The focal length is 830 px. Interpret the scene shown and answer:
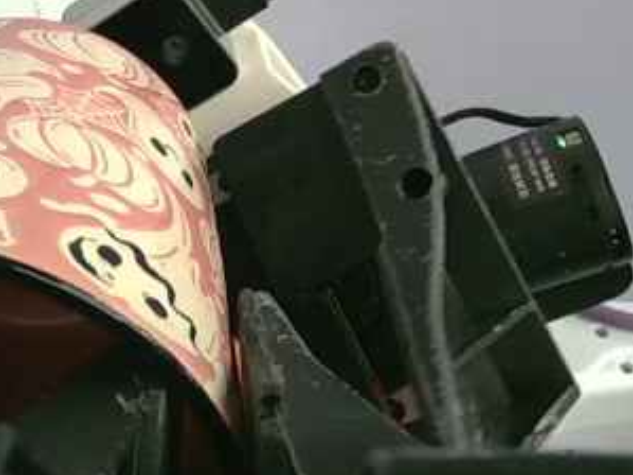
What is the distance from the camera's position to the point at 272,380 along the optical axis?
9.8cm

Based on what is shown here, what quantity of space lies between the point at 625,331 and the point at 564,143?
0.120 metres

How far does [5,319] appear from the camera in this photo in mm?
163

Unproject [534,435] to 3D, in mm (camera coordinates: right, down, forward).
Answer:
(49, 45, 195)

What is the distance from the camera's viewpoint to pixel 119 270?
0.101m

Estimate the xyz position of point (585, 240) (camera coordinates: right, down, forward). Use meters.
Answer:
(0.089, 0.001, 0.285)

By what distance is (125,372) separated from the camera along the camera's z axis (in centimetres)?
9.9

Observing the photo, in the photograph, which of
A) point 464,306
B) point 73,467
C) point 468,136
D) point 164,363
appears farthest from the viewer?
point 468,136

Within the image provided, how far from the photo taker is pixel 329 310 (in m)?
0.219

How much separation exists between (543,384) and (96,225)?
0.137 meters

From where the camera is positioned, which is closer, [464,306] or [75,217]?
[75,217]

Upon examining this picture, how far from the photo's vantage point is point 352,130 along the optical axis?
0.682ft

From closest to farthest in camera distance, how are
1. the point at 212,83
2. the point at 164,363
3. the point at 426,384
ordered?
1. the point at 164,363
2. the point at 426,384
3. the point at 212,83

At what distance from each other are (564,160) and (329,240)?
4.16 inches

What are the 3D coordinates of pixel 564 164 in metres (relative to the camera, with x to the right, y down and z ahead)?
(0.083, -0.025, 0.286)

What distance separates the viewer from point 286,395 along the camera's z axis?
9.5 cm

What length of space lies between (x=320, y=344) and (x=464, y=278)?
4.1cm

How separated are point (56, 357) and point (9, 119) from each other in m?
0.065

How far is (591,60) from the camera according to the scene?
77.8cm

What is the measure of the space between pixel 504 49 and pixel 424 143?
2.097 ft

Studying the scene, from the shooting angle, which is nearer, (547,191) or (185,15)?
(185,15)

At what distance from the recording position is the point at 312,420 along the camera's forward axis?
0.288ft

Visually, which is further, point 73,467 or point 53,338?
point 53,338
